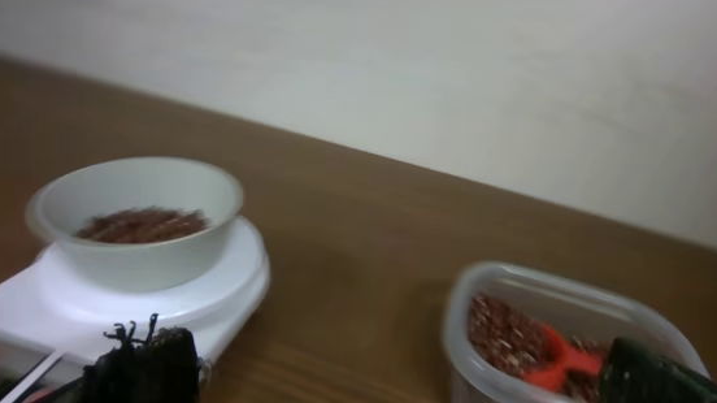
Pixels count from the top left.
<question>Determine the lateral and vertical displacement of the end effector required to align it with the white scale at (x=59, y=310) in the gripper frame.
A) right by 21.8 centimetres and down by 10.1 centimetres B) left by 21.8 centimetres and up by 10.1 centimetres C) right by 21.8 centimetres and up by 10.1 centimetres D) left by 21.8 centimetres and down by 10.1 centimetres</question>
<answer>D</answer>
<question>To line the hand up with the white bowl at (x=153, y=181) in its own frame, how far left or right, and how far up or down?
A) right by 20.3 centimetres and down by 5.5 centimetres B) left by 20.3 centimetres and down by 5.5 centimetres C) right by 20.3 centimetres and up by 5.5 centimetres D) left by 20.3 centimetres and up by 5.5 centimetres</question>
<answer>B</answer>
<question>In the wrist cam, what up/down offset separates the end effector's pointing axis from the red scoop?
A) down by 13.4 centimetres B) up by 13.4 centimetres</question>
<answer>A</answer>
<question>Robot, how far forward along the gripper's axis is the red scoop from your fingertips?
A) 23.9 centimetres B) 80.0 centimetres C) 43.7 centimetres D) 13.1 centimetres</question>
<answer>D</answer>
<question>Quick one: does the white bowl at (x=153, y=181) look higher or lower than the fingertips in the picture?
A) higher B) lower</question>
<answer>A</answer>
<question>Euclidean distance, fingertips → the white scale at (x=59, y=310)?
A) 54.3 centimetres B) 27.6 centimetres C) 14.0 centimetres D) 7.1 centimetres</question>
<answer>B</answer>
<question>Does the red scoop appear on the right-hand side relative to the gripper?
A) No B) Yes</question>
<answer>B</answer>
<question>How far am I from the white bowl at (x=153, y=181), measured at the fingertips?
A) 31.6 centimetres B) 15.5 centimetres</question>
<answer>A</answer>
